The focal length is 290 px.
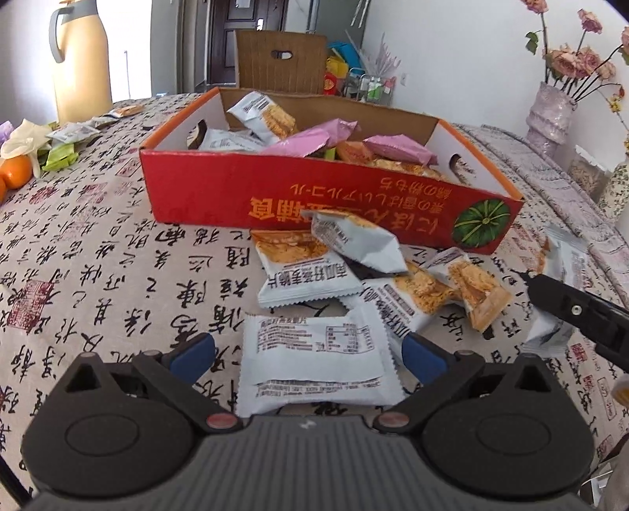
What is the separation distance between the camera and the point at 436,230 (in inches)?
9.11

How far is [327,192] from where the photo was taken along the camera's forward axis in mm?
205

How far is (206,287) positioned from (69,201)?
0.218m

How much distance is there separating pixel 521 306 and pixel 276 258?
215 mm

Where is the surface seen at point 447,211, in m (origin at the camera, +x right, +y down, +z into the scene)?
(0.112, -0.042, 0.215)

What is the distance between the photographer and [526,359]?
75 millimetres

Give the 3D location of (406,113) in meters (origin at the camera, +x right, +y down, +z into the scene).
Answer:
(0.137, -0.210, 0.358)

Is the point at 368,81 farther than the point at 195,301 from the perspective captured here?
Yes

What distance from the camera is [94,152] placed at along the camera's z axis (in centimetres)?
32.4

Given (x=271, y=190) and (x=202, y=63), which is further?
(x=202, y=63)

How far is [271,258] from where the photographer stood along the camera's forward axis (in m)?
0.189

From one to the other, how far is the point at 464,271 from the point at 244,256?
6.47 inches

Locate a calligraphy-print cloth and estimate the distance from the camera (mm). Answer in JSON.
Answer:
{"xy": [98, 275], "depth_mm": 178}

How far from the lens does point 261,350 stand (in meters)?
0.150

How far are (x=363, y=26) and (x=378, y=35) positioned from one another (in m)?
0.483

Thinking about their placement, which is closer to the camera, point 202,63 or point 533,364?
point 533,364

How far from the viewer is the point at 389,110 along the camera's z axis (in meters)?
0.356

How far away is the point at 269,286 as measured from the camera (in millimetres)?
170
